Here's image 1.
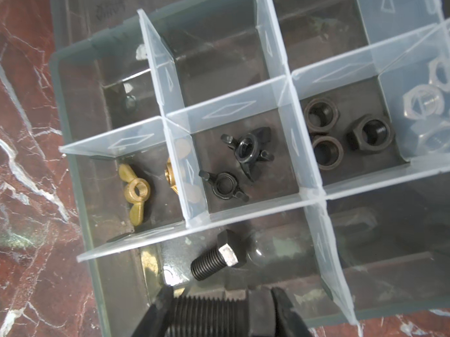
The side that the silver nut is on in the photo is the right.
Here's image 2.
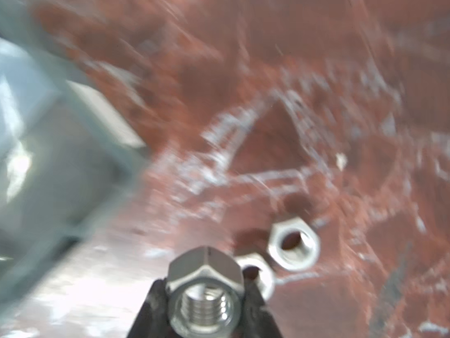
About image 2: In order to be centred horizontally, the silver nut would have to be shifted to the left.
